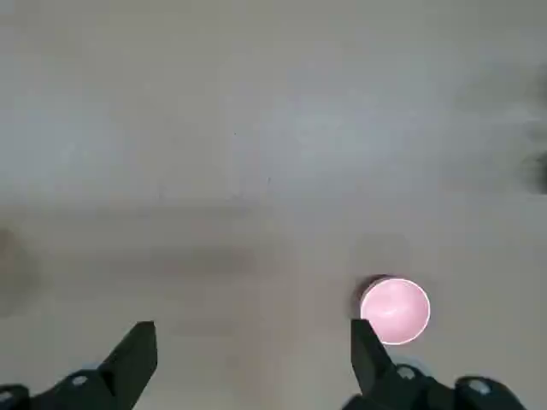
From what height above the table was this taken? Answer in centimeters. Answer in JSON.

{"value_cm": 59.6}

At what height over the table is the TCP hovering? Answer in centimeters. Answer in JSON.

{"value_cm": 44.9}

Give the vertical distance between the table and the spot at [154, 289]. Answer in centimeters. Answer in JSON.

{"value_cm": 0.0}

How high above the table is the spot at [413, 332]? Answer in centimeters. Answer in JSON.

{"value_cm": 3.0}

